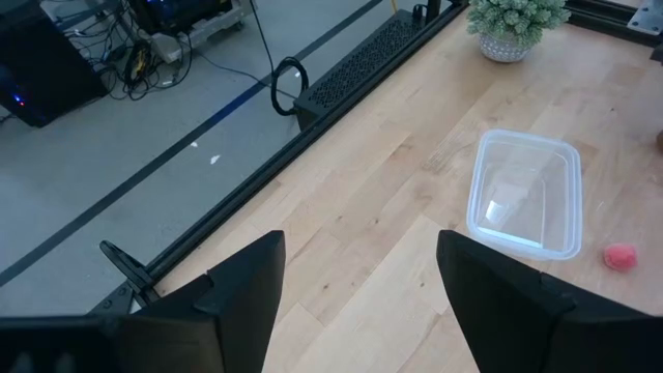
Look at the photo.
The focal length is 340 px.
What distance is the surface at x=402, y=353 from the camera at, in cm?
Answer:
36.8
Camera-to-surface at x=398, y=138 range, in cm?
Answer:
53.5
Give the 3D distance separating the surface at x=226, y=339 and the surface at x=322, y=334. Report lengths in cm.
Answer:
35.5
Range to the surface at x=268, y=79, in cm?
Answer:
208.7
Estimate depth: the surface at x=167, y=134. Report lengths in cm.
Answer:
192.0
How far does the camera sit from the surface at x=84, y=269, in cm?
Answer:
148.2
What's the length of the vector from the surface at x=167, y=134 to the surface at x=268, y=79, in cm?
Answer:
68.5
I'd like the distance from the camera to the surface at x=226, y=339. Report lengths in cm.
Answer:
6.1
